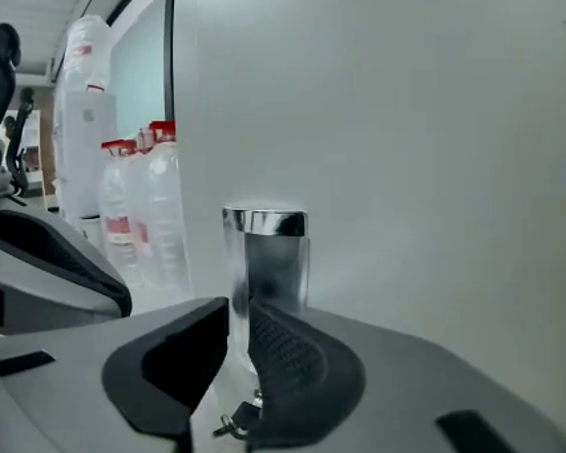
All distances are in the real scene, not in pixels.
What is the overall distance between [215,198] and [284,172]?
5.3 cm

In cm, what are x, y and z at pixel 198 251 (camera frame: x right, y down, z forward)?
(-5.9, 1.9, 13.5)

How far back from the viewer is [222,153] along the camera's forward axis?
0.11 m

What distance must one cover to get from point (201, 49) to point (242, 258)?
139 millimetres

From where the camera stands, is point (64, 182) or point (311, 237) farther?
point (64, 182)

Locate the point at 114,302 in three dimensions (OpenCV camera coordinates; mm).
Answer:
(-75, 39, 71)

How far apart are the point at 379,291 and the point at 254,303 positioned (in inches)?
2.42

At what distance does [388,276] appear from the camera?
8.7 centimetres

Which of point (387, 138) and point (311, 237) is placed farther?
point (311, 237)

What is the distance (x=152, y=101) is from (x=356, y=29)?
66.35 inches

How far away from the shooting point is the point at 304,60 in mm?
74

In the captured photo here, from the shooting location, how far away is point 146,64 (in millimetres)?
1049

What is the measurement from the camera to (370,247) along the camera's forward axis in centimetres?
8.7

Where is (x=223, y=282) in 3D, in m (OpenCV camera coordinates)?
(-0.039, 0.039, 0.132)

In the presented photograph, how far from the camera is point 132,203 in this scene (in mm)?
495

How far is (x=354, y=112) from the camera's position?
2.94 inches

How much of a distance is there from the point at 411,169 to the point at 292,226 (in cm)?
6.3

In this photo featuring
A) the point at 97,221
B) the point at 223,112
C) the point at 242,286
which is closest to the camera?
the point at 223,112

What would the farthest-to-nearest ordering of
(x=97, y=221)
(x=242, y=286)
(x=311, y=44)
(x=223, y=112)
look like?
(x=97, y=221), (x=242, y=286), (x=223, y=112), (x=311, y=44)

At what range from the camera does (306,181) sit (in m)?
0.09

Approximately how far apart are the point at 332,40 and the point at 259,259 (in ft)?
0.39

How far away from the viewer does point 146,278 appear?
527 mm

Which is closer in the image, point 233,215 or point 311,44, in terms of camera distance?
point 311,44
